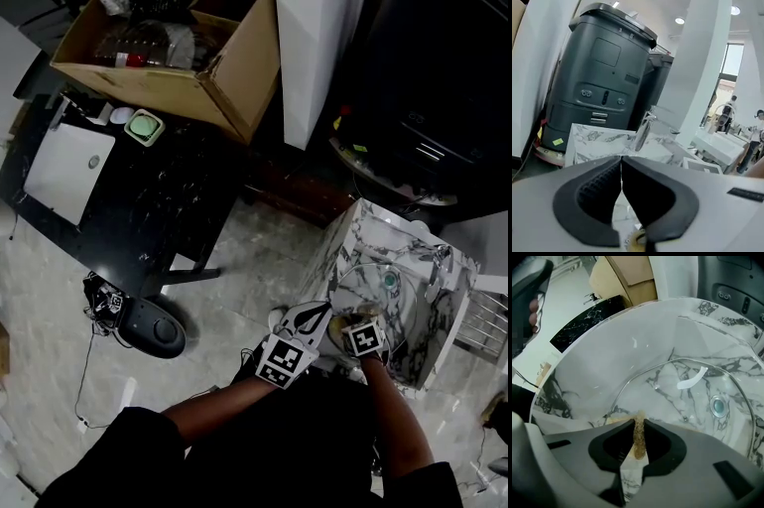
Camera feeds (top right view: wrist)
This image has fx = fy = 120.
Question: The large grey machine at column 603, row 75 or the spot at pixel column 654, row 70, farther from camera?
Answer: The spot at pixel column 654, row 70.

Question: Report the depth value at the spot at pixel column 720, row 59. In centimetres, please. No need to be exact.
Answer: Around 60 centimetres.

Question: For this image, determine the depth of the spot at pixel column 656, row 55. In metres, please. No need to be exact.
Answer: Around 0.98 metres.

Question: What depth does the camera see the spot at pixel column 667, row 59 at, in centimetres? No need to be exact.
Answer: Around 93 centimetres.

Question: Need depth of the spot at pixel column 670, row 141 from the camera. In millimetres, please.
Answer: Around 563 millimetres.

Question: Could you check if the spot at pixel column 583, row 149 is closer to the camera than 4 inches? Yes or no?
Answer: No.

